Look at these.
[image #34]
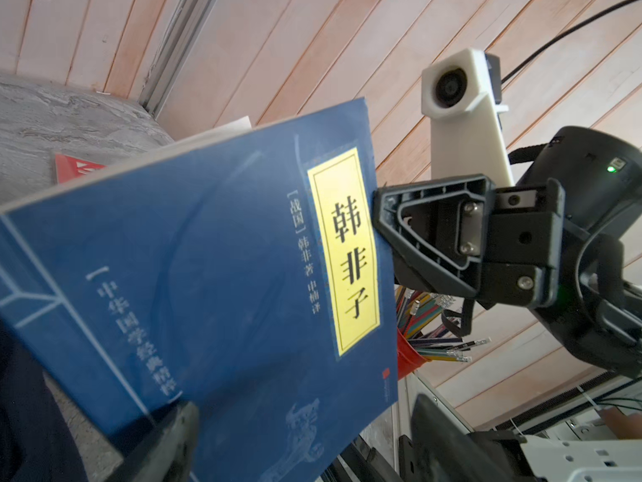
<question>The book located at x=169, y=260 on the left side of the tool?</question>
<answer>yes</answer>
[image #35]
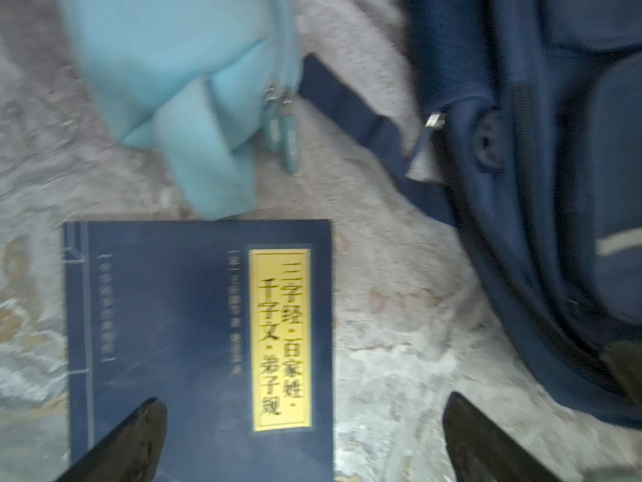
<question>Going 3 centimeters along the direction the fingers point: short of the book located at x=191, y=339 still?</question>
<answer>yes</answer>
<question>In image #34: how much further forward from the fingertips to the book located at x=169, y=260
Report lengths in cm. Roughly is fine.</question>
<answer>1 centimeter</answer>
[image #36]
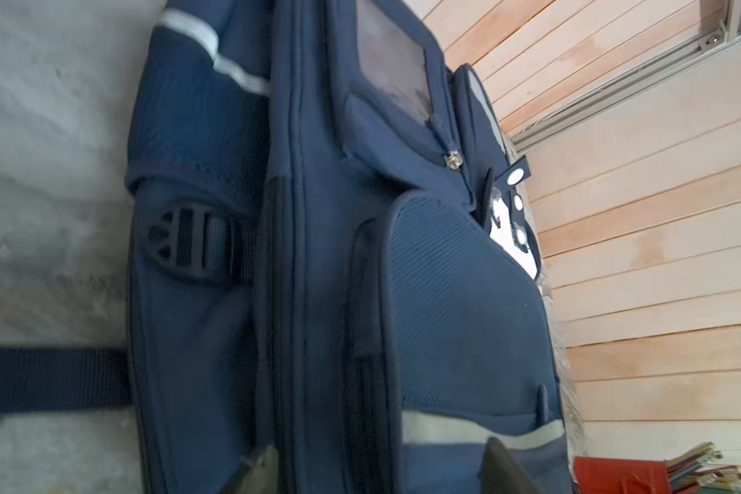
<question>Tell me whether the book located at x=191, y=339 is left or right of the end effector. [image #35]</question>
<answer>left</answer>
